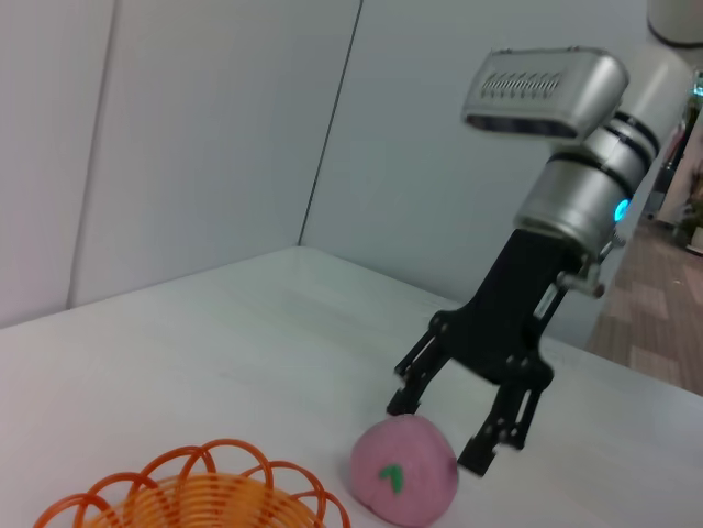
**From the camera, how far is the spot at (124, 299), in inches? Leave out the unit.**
22.8

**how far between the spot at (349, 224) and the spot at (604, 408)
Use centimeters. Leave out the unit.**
38.9

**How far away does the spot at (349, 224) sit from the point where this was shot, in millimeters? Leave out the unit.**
875

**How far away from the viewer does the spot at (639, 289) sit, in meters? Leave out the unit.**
3.745

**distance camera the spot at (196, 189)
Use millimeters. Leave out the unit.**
637

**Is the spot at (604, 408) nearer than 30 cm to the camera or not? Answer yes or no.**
No

